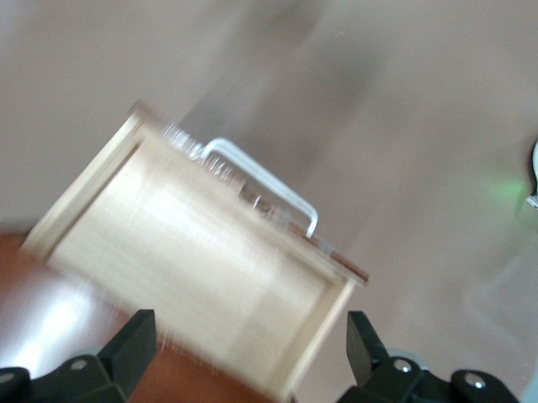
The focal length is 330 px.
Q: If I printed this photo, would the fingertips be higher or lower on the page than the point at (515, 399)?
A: higher
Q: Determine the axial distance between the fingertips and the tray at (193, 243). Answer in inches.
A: approx. 9.1 in
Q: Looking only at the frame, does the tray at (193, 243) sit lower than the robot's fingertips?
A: no
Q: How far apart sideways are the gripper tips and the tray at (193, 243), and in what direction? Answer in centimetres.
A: left: 8.5 cm
